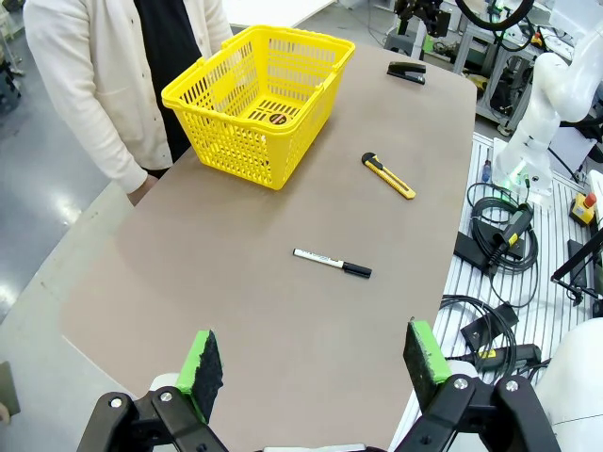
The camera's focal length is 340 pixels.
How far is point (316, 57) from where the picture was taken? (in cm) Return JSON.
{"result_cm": 70.1}
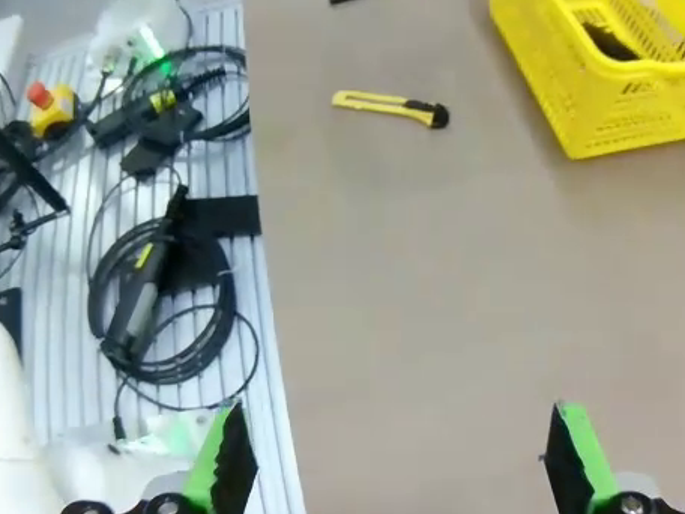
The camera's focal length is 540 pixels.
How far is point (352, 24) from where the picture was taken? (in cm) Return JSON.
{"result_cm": 72.5}
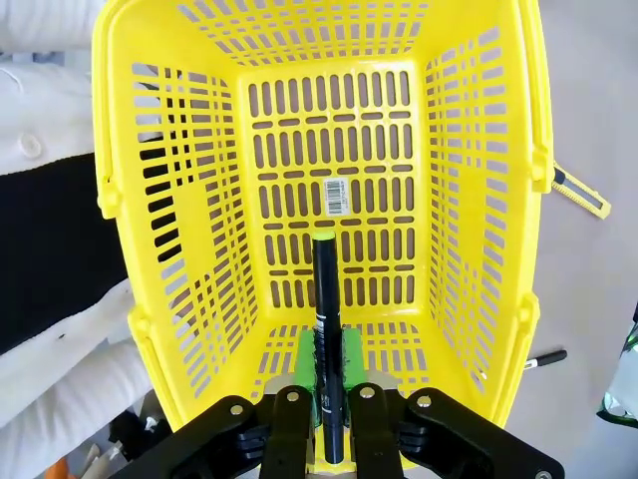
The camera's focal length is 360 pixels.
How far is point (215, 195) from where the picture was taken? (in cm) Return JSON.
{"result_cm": 31.0}
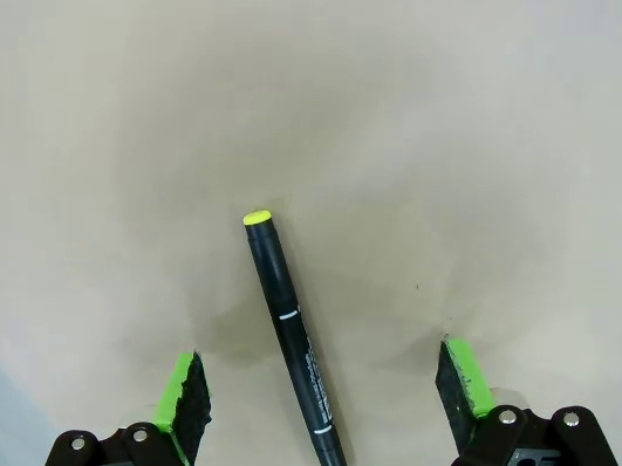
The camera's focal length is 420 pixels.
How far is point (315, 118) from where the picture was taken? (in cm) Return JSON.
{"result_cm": 12.7}
